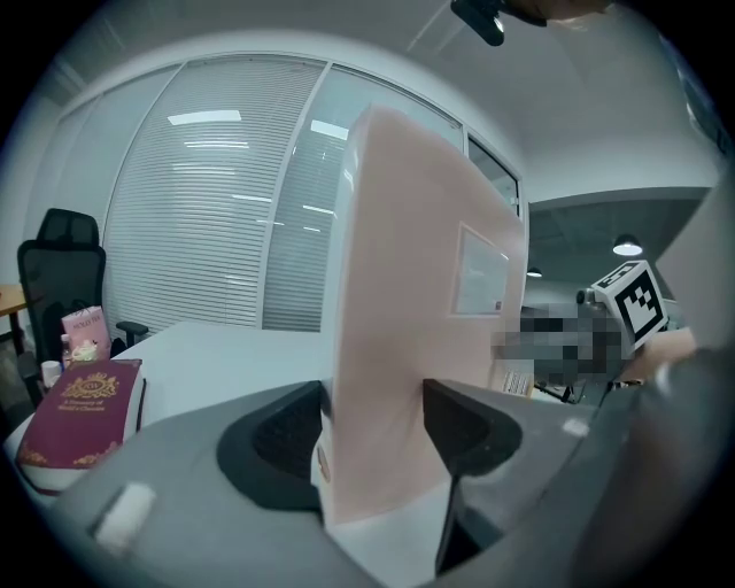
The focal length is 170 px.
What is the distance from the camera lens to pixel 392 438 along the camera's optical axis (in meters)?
0.082

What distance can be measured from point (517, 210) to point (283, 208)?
2050 millimetres

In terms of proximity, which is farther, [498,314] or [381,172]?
[498,314]

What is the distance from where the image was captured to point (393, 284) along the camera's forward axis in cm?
7.3

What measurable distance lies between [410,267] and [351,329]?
0.123ft

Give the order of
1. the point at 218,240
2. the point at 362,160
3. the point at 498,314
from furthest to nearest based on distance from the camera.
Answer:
the point at 218,240
the point at 498,314
the point at 362,160

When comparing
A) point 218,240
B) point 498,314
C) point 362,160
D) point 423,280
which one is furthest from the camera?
point 218,240

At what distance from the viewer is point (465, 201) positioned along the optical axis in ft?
0.298

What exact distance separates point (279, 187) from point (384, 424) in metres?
0.885

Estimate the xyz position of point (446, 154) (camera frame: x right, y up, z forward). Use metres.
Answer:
(0.045, 0.083, 0.079)

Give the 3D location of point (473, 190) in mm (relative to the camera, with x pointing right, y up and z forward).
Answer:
(69, 70, 94)

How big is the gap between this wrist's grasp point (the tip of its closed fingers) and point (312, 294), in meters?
0.723

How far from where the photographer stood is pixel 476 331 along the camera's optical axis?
0.107 m

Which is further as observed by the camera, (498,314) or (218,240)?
(218,240)

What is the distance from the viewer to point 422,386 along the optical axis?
0.291 feet

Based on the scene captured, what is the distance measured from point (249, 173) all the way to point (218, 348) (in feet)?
2.414

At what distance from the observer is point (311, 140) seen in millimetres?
650

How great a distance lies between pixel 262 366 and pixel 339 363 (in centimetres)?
37.0

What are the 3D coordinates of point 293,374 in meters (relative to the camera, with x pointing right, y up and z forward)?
(-0.160, -0.166, 0.330)

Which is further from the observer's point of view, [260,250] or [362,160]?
[260,250]

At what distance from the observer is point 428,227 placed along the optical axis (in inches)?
3.09

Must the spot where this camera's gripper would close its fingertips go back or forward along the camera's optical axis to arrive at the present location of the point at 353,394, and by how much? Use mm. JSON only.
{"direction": "back", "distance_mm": 39}

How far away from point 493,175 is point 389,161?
2001 mm

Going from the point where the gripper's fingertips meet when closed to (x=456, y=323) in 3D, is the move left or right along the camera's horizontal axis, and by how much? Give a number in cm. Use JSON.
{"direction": "right", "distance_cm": 4.4}

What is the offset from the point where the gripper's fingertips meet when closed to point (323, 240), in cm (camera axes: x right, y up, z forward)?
(-21.9, 31.0, 64.8)

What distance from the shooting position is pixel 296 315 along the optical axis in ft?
2.508

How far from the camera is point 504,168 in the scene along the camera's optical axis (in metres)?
1.197
